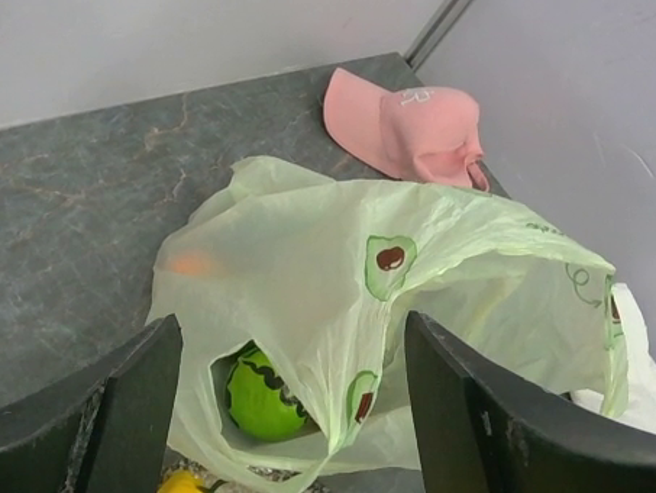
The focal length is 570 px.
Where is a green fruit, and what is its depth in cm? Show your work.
Position in the image: (262, 406)
Opposite edges: (234, 366), (286, 438)
Apparent size = √((286 − 234)² + (438 − 366)²) = 89 px
Actual size ≈ 7.5 cm
Depth = focal length × actual size / apparent size = 570 × 7.5 / 89 = 48.0 cm
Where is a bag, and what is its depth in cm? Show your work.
Position in the image: (297, 263)
Opposite edges: (364, 181), (408, 467)
Apparent size = √((408 − 364)² + (467 − 181)²) = 289 px
Actual size ≈ 23.4 cm
Depth = focal length × actual size / apparent size = 570 × 23.4 / 289 = 46.2 cm
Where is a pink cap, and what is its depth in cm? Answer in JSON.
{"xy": [416, 132], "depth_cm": 73.6}
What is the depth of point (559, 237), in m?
0.440
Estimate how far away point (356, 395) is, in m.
0.369
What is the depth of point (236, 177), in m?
0.538
